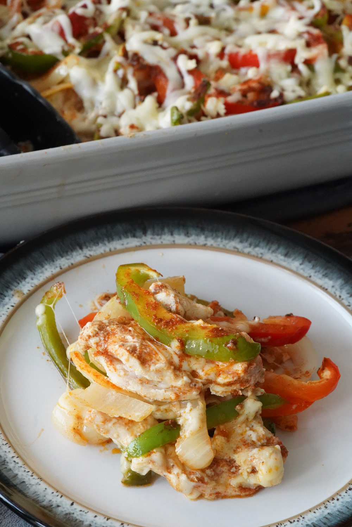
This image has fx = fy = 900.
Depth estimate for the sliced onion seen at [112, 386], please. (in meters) Approximately 0.428 m.
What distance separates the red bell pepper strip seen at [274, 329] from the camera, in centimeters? Roughly 46.3 cm from the viewpoint.
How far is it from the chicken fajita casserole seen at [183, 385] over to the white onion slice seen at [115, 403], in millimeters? Around 35 mm.
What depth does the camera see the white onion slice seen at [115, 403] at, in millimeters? Depth: 426 mm.
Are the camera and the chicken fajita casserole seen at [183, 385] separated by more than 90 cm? Nope
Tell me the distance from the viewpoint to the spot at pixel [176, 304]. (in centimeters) Somewhere near 44.1 cm.
